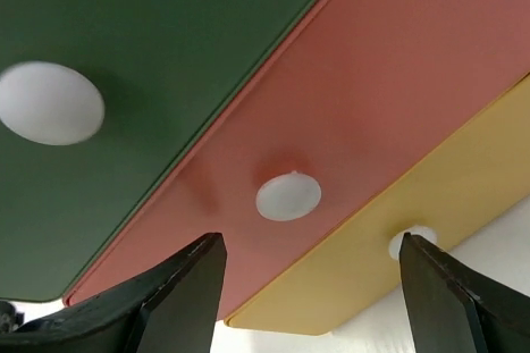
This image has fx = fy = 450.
**To move the white knob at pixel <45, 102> to the centre of the picture, should it be slid left or right?**
right

**Seen from the camera, to align the gripper with the white knob, should I move the gripper right or left?**
left

**In an unaltered print of this photo, which half, left or right, should you tell a friend to check for the part of the orange drawer at pixel <436, 19>?**
right

